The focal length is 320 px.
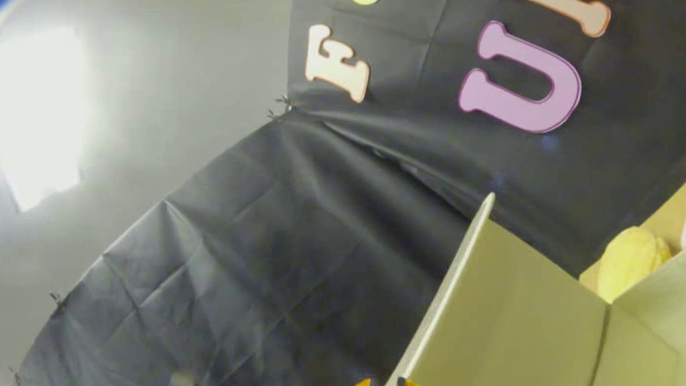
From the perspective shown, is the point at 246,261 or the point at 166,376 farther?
the point at 246,261

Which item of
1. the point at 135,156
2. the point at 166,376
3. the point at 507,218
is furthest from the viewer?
the point at 135,156

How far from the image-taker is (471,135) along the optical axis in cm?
92.7

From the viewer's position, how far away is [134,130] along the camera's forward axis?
1.269 metres

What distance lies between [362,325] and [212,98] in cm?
128.0

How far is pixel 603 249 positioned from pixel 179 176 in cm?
176.6

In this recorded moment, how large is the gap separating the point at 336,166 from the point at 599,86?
0.905m

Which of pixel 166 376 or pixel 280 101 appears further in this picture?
pixel 280 101

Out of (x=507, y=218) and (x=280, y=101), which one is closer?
(x=507, y=218)

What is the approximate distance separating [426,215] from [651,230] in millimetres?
675

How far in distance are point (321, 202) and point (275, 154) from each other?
0.340m

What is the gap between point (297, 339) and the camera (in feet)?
2.487

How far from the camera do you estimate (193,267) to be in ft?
2.941

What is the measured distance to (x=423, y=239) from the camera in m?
0.974

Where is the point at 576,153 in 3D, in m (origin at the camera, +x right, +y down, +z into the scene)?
(0.604, -0.155, 0.701)

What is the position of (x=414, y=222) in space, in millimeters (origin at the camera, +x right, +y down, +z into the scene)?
(227, 105, 1007)

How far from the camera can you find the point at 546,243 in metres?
0.880

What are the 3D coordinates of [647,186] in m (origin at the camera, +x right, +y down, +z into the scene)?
(0.767, -0.075, 0.565)

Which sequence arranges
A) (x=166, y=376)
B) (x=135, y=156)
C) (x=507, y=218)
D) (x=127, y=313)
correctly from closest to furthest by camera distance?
(x=166, y=376) → (x=127, y=313) → (x=507, y=218) → (x=135, y=156)

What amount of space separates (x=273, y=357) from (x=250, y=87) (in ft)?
4.230

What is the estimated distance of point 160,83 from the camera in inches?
48.52

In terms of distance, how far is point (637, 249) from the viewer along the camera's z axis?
36.3 cm

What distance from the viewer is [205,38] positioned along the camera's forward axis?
120.6 cm
